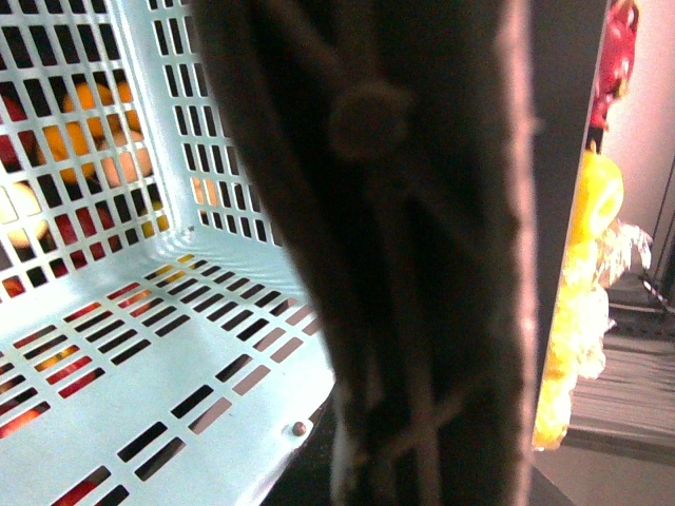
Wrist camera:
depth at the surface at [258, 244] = 0.328 m
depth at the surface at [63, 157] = 0.271 m
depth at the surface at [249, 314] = 0.280 m
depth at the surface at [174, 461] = 0.193 m
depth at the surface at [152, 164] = 0.316 m
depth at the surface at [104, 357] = 0.250 m
